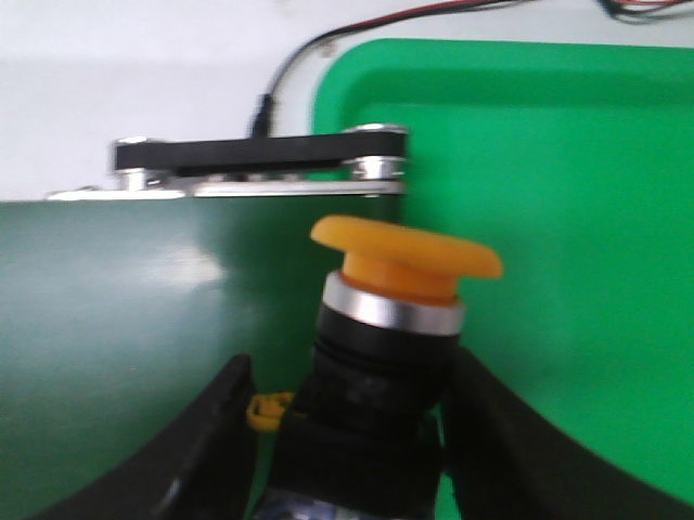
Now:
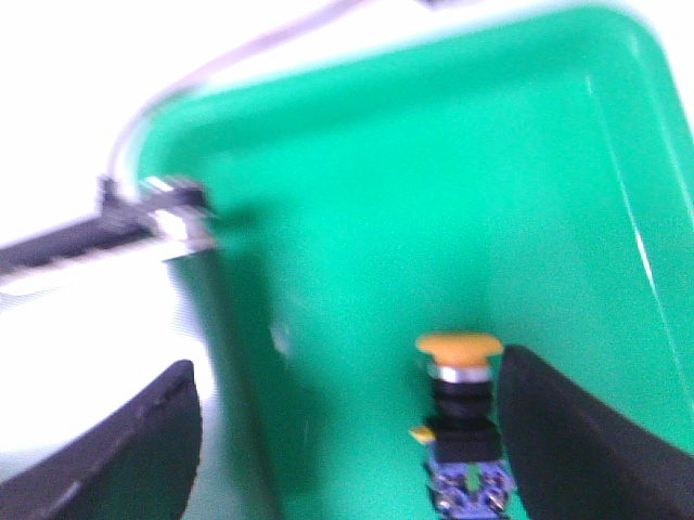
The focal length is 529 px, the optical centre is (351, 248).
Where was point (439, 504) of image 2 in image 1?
hidden
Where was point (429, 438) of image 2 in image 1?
hidden
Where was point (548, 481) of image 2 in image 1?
on the gripper
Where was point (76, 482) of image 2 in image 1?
on the gripper
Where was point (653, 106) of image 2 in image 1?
out of view
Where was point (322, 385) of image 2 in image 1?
hidden
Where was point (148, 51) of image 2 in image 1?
out of view
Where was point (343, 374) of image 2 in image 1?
hidden
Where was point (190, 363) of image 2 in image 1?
on the gripper
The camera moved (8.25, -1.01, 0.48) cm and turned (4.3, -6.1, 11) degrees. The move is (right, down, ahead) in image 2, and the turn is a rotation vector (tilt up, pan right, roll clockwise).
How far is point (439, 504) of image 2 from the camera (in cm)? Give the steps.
In image 1: hidden, so can't triangulate
Estimated depth ≈ 23.2 cm
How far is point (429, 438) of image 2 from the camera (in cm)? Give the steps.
In image 1: hidden, so can't triangulate
Estimated depth ≈ 23.4 cm
